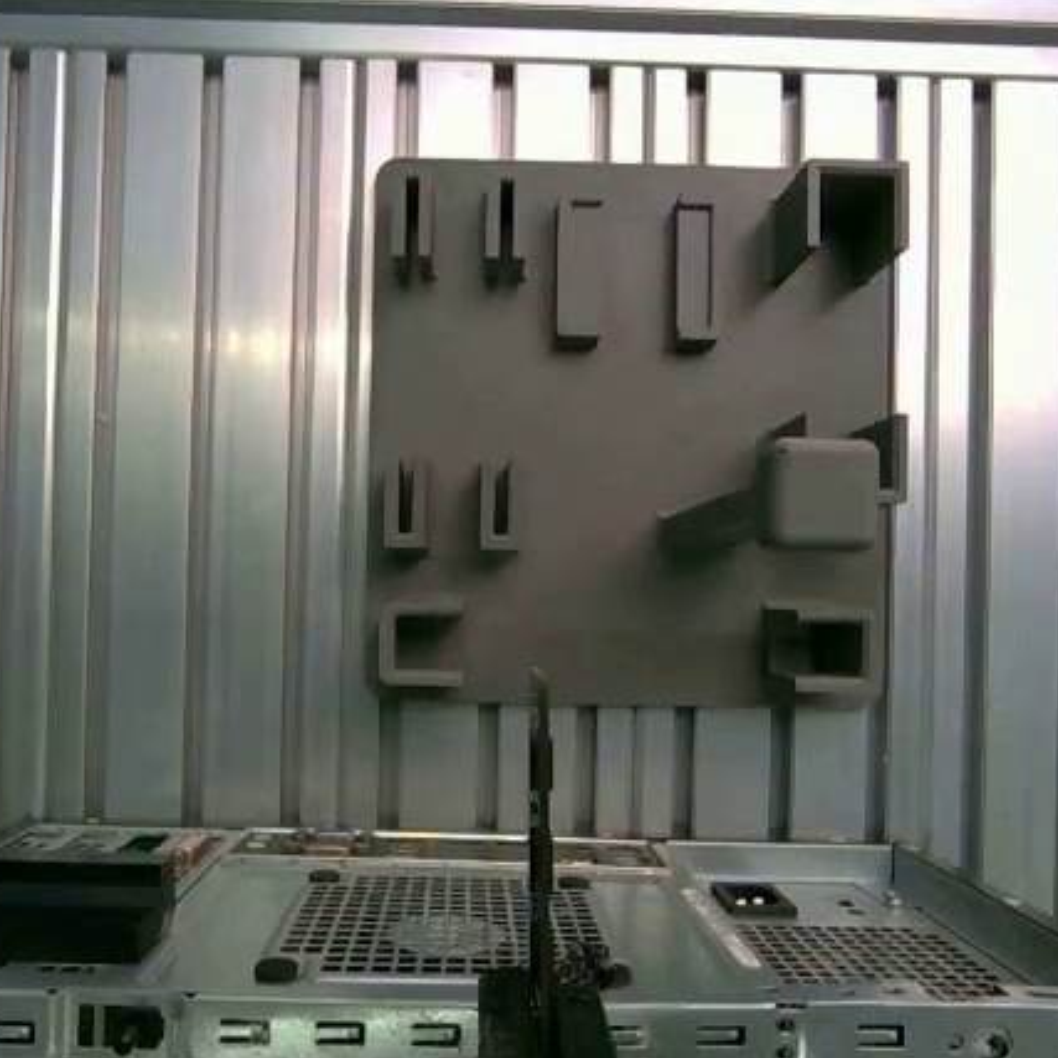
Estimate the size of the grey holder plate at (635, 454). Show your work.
True span ≈ 21.5 cm
Edges: (636, 167), (636, 704)
Span in pixels = 704 − 167 = 537 px
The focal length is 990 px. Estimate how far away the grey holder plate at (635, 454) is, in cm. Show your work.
Distance from the camera = focal length × true span ÷ span in pixels = 990 × 21.5 ÷ 537 = 39.6 cm
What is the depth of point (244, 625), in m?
0.394
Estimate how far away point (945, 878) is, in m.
0.348
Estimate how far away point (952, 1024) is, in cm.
22.8
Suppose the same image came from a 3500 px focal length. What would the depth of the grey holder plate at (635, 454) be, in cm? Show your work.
Distance from the camera = focal length × true span ÷ span in pixels = 3500 × 21.5 ÷ 537 = 140.1 cm
